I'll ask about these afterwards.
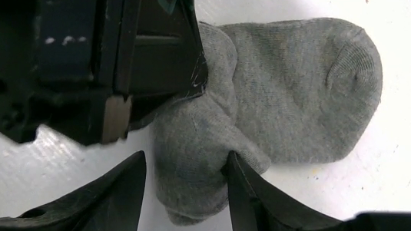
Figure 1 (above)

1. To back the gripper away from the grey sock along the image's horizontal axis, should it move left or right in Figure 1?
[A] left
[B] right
[A] left
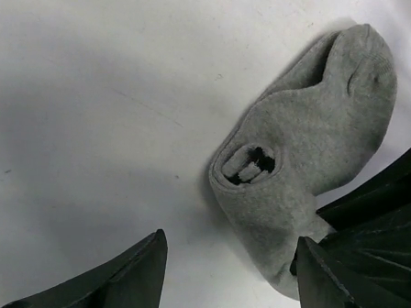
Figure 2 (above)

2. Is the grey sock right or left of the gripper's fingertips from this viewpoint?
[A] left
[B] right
[B] right
